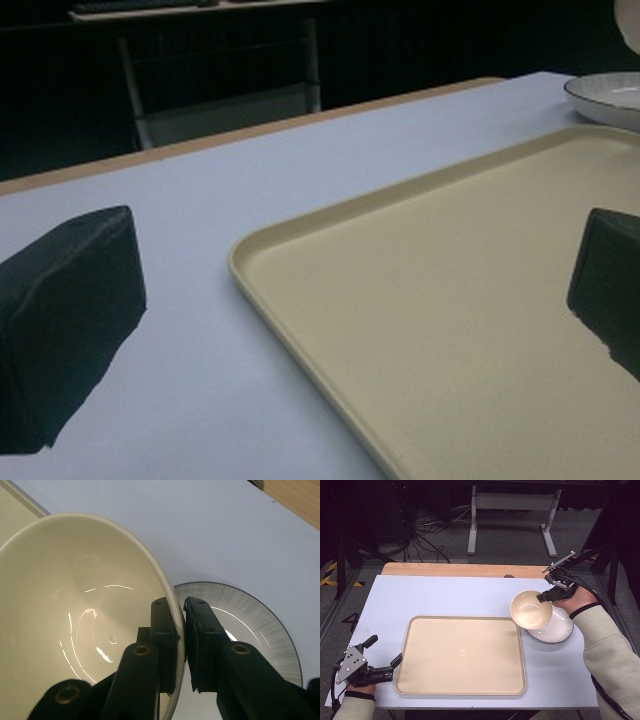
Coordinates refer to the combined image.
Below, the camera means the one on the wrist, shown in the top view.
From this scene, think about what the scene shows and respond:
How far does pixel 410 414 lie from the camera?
165mm

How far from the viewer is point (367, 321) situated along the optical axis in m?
0.212

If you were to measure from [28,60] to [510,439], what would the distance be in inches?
68.49

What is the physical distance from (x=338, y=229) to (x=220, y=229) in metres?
0.082

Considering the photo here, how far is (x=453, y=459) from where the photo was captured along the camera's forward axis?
0.149 metres

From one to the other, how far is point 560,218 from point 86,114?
5.430ft

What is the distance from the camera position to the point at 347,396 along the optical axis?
0.174 meters

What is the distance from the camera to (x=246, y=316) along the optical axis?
0.722ft

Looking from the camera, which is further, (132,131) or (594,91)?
(132,131)

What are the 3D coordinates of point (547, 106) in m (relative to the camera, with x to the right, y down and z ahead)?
(0.276, -0.162, 0.520)

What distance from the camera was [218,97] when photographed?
1786mm

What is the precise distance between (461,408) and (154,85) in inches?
68.58

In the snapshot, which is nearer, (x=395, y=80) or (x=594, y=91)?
(x=594, y=91)

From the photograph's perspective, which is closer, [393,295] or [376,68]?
[393,295]

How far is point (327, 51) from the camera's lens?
5.753 ft

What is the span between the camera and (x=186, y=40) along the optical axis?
1634mm

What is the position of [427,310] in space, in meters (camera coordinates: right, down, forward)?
(0.053, 0.035, 0.215)
